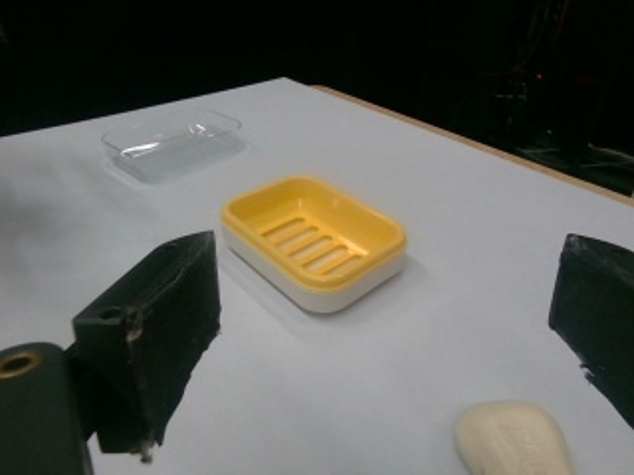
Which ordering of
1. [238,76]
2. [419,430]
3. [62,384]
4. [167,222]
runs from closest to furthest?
[62,384] → [419,430] → [167,222] → [238,76]

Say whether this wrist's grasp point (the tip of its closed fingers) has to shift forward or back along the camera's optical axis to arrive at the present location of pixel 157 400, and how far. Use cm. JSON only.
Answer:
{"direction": "back", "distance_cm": 4.9}

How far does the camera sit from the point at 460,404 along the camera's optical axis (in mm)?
237

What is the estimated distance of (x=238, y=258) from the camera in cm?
34.5

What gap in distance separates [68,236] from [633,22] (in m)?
1.985

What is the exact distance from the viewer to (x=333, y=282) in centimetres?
27.0

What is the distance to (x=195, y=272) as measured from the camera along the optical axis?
0.246 ft

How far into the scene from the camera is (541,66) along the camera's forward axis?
1822 mm

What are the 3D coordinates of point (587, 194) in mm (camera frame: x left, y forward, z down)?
(-279, 426, -44)

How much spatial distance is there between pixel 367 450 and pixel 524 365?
113 mm

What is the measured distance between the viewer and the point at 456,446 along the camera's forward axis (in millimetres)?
217

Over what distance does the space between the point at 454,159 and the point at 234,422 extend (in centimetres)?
38.2

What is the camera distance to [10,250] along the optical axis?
0.356 meters

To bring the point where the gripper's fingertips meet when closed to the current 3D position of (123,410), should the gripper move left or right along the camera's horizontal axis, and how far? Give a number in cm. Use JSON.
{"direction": "left", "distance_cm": 4.1}

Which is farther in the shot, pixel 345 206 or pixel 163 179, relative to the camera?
pixel 163 179

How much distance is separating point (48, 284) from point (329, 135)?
1.149 feet

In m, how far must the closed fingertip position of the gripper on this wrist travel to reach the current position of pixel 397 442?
0.150

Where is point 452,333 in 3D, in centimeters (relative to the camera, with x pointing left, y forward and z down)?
(-9.0, 27.9, 6.3)

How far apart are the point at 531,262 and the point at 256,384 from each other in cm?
23.6

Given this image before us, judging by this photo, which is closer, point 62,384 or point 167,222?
point 62,384

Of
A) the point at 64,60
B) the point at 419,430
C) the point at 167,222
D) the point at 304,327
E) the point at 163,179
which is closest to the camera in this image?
the point at 419,430

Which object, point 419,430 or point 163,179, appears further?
point 163,179

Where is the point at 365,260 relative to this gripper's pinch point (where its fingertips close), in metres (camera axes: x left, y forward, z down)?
(-0.017, 0.172, 0.009)

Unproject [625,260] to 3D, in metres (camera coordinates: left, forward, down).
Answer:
(-0.056, 0.074, 0.004)

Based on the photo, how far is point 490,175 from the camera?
461 millimetres

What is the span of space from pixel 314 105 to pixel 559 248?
412mm

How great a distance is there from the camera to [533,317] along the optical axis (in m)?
0.289
